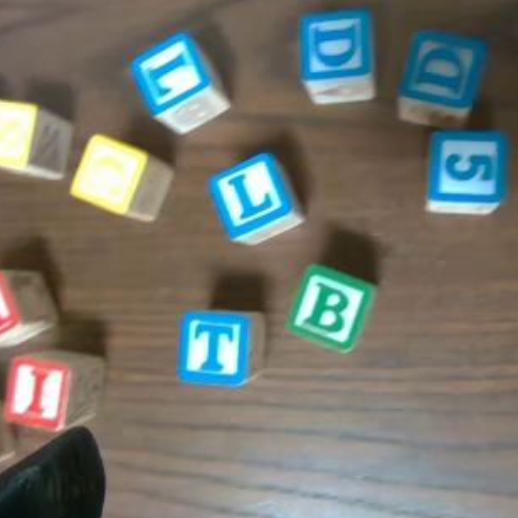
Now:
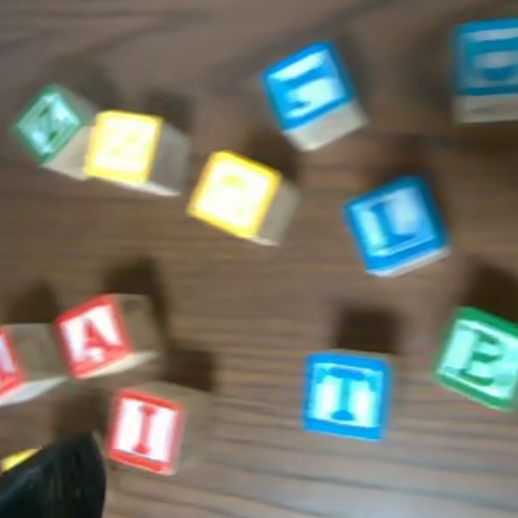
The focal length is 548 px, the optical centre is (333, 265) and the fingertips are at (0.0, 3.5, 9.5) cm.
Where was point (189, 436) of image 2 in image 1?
[81, 395]
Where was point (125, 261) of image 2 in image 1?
[17, 241]
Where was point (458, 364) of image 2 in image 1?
[307, 315]
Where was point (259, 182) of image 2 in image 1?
[130, 163]
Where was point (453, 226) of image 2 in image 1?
[311, 195]
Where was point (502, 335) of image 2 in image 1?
[343, 288]
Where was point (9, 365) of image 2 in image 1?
out of view
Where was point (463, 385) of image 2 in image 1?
[314, 334]
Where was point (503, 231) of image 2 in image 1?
[355, 198]
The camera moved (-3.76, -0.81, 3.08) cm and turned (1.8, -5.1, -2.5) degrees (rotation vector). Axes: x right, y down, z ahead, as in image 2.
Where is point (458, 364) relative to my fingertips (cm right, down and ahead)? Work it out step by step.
Same point in image 1: (307, 315)
Lens distortion: small
Without the rotation = (307, 315) rotated by (-1.8, 5.1, 2.5) degrees = (353, 332)
Parallax in x = 353 - 458 = -105 px
Pixels from centre = 353 - 333 = 20 px
Depth = (focal length * move right - pixels from centre * move ahead) / parallax = (548 * (-3.76) - 20 * 3.08) / (-105) = (-2060.48 - 61.6) / (-105) = -2122.08 / (-105) = 20.2 cm
Right of the camera = (x - centre x) * depth / focal length = (458 - 333) * 20.2 / 548 = 4.6 cm
Down from the camera = (y - centre y) * depth / focal length = (364 - 265) * 20.2 / 548 = 3.6 cm
From the fingertips = (right, down, depth) - fingertips = (4.6, 3.6, 20.2) - (0.0, 3.5, 9.5) = (4.6, 0.1, 10.7) cm
Between the fingers? no
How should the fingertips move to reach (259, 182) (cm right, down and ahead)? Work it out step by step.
Same point in image 1: (130, 163)
Lens distortion: small
Without the rotation = (130, 163) rotated by (-1.8, 5.1, 2.5) degrees = (189, 176)
Parallax in x = 189 - 259 = -70 px
Pixels from centre = 189 - 333 = -144 px
Depth = (focal length * move right - pixels from centre * move ahead) / parallax = (548 * (-3.76) - (-144) * 3.08) / (-70) = (-2060.48 - (-443.52)) / (-70) = -1616.96 / (-70) = 23.1 cm
Right of the camera = (x - centre x) * depth / focal length = (259 - 333) * 23.1 / 548 = -3.1 cm
Down from the camera = (y - centre y) * depth / focal length = (182 - 265) * 23.1 / 548 = -3.5 cm
From the fingertips = (right, down, depth) - fingertips = (-3.1, -3.5, 23.1) - (0.0, 3.5, 9.5) = (-3.1, -7.0, 13.6) cm
Between the fingers? no
